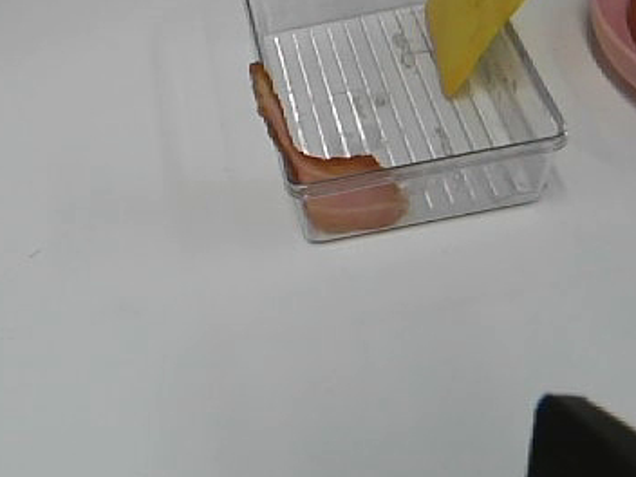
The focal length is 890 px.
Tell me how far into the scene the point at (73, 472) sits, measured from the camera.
Roughly 38.2cm.
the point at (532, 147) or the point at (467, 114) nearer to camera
The point at (532, 147).
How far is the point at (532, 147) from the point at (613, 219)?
Roughly 6.1cm.
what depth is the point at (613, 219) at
Roughly 45.3cm.
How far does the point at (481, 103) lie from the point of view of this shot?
Roughly 50.7cm.
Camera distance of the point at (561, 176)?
Roughly 47.3cm.
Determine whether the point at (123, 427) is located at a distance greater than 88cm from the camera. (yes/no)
No.
